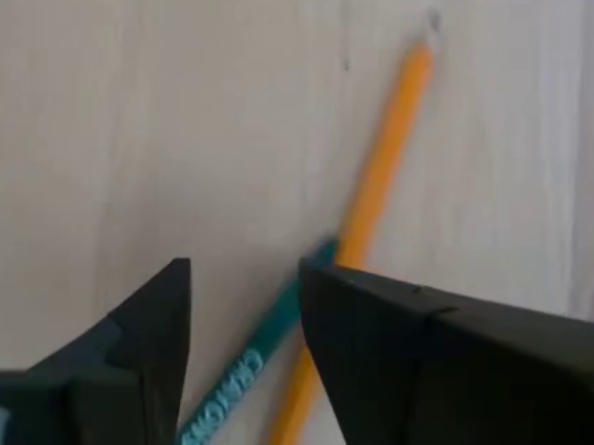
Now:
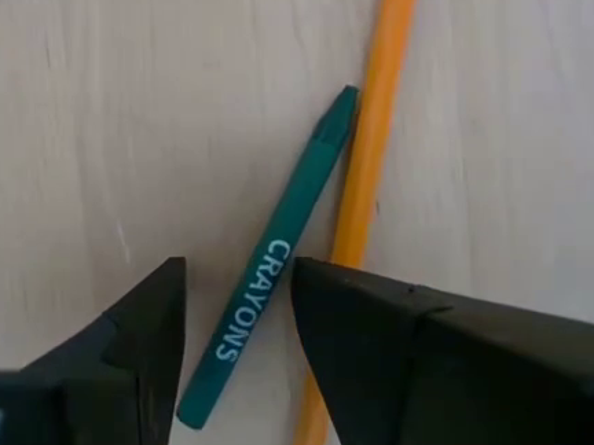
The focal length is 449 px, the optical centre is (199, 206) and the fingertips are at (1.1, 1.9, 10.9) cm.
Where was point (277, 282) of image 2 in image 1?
[246, 392]
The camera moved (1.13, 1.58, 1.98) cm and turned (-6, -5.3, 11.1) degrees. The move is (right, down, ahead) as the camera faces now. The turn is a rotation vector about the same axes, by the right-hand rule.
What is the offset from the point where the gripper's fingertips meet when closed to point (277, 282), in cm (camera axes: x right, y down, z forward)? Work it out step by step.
Match in image 1: (246, 392)
Lens distortion: small
Corrected for the turn = (246, 392) rotated by (6, 5.3, -11.1) degrees = (316, 326)
Shift in y = 326 - 282 = 44 px
Pixels from centre = 326 - 206 = 120 px
Depth = (focal length × move down - pixels from centre × move ahead) / shift = (449 × 1.58 - 120 × 1.98) / 44 = (709.42 - 237.6) / 44 = 471.82 / 44 = 10.7 cm
Right of the camera = (x - centre x) × depth / focal length = (277 - 199) × 10.7 / 449 = 1.9 cm
Down from the camera = (y - centre y) × depth / focal length = (282 - 206) × 10.7 / 449 = 1.8 cm
Offset = (right, down, depth) - fingertips = (1.9, 1.8, 10.7) - (1.1, 1.9, 10.9) = (0.8, -0.1, -0.2) cm
Between the fingers? yes
